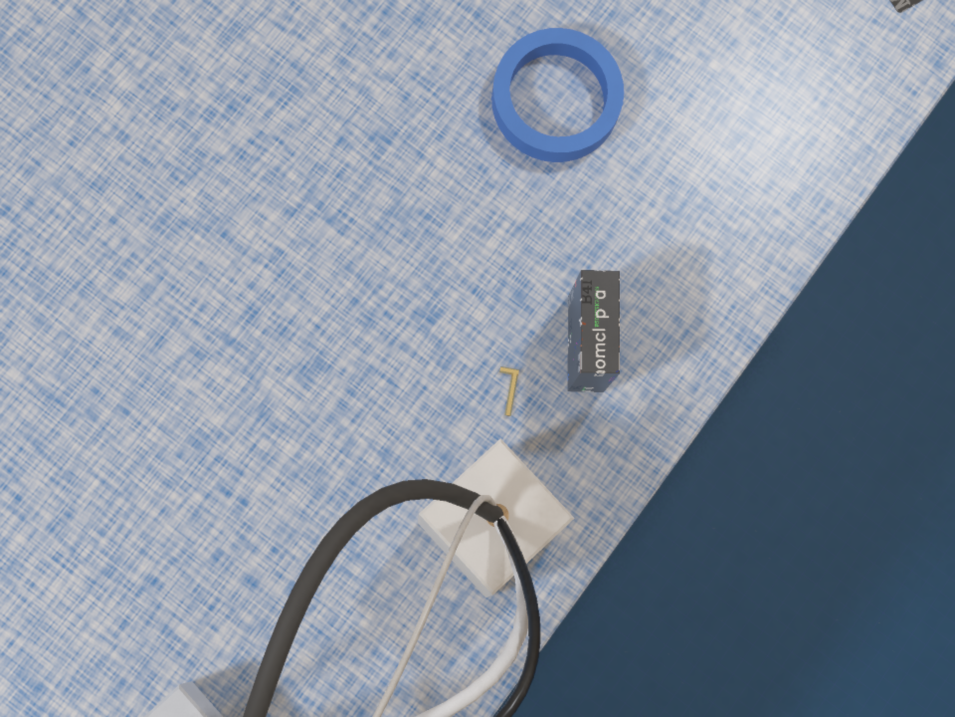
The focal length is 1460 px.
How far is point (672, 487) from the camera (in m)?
1.731
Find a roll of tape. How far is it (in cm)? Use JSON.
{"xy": [578, 52], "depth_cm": 114.1}
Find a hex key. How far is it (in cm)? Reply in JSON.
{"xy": [511, 387], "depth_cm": 110.2}
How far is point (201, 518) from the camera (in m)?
1.078
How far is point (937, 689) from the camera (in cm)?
170.4
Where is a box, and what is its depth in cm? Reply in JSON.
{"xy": [594, 331], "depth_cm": 103.0}
